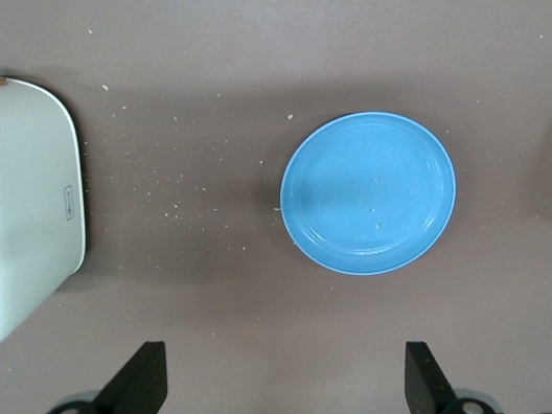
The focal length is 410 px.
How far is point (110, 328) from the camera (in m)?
0.542
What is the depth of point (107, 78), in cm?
42.3
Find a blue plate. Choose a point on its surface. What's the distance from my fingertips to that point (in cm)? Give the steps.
Where the fingertips would meet: at (287, 349), depth ~ 16.4 cm
Blue plate: at (368, 184), depth ~ 47.2 cm
Forward = object depth - fingertip depth = 47.2 - 16.4 = 30.8 cm
Right of the fingertips ~ 7.5 cm
Down from the fingertips ~ -7.6 cm
Total distance = sqrt(forward**2 + right**2 + down**2) = sqrt(30.8**2 + 7.5**2 + (-7.6)**2) = 32.6 cm
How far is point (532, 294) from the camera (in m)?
0.545
